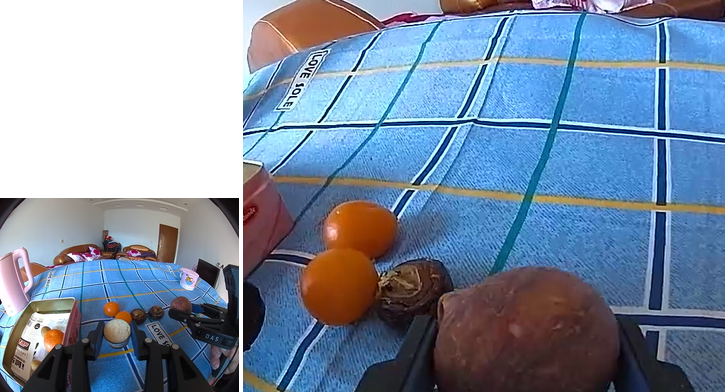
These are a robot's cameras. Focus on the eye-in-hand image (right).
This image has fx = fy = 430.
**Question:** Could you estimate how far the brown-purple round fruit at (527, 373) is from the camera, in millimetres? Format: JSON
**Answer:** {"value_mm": 84}

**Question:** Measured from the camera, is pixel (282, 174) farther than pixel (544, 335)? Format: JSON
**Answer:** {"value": true}

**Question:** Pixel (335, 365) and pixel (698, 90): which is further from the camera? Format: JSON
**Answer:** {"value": "pixel (698, 90)"}

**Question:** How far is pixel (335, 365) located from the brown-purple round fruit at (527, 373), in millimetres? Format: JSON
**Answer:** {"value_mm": 124}

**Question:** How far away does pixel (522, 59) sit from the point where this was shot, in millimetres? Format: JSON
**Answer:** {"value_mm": 360}

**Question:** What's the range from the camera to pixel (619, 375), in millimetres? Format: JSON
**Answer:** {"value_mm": 94}

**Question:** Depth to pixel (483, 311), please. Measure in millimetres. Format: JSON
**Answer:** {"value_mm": 92}

